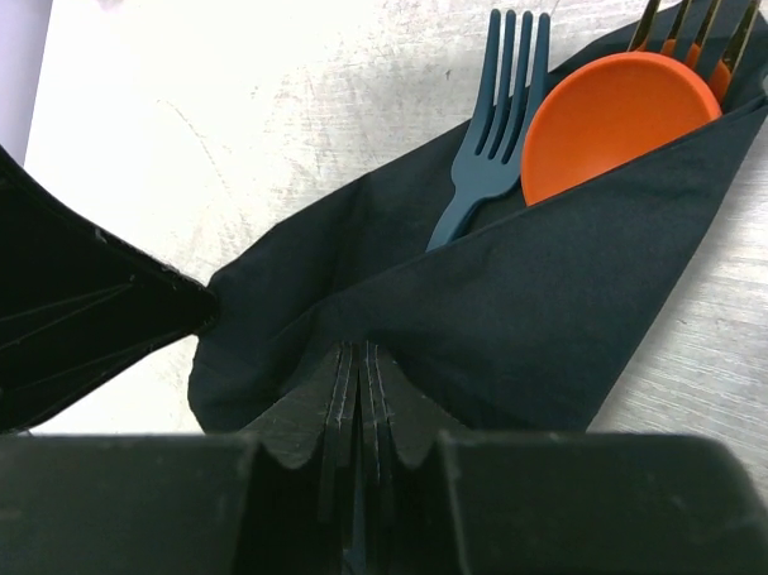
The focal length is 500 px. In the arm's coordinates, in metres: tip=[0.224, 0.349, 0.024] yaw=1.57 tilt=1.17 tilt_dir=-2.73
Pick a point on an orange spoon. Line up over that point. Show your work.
Orange spoon: at (616, 110)
Spot straight below the gripper: (391, 348)
Error right in the picture ~ 0.077 m
Error up in the picture ~ 0.050 m
Picture right, in the arm's axes = (cos(yaw), sin(yaw)) = (cos(1.57), sin(1.57)) = (0.001, 1.000)
Picture up, in the arm's axes = (-sin(yaw), cos(yaw)) = (-1.000, 0.001)
Move = error right * picture right + error up * picture up = 0.077 * (0.001, 1.000) + 0.050 * (-1.000, 0.001) = (-0.050, 0.077) m
Goal = tip + move = (0.224, 0.349) + (-0.050, 0.077) = (0.174, 0.426) m
Length of the move = sqrt((-0.050)**2 + 0.077**2) = 0.092 m
Already lined up (within 0.02 m)? 0.092 >= 0.02, so no
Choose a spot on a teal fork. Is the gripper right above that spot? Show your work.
Teal fork: at (485, 173)
Spot straight below the gripper: (391, 348)
Error right in the picture ~ 0.040 m
Error up in the picture ~ 0.047 m
Picture right, in the arm's axes = (cos(yaw), sin(yaw)) = (cos(1.57), sin(1.57)) = (0.001, 1.000)
Picture up, in the arm's axes = (-sin(yaw), cos(yaw)) = (-1.000, 0.001)
Move = error right * picture right + error up * picture up = 0.040 * (0.001, 1.000) + 0.047 * (-1.000, 0.001) = (-0.047, 0.040) m
Goal = tip + move = (0.224, 0.349) + (-0.047, 0.040) = (0.177, 0.389) m
Length of the move = sqrt((-0.047)**2 + 0.040**2) = 0.062 m
Lined up (within 0.02 m)? 0.062 >= 0.02, so no
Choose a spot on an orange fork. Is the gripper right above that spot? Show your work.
Orange fork: at (724, 70)
Spot straight below the gripper: (391, 348)
Error right in the picture ~ 0.096 m
Error up in the picture ~ 0.052 m
Picture right, in the arm's axes = (cos(yaw), sin(yaw)) = (cos(1.57), sin(1.57)) = (0.001, 1.000)
Picture up, in the arm's axes = (-sin(yaw), cos(yaw)) = (-1.000, 0.001)
Move = error right * picture right + error up * picture up = 0.096 * (0.001, 1.000) + 0.052 * (-1.000, 0.001) = (-0.052, 0.096) m
Goal = tip + move = (0.224, 0.349) + (-0.052, 0.096) = (0.172, 0.445) m
Length of the move = sqrt((-0.052)**2 + 0.096**2) = 0.109 m
Lined up (within 0.02 m)? 0.109 >= 0.02, so no
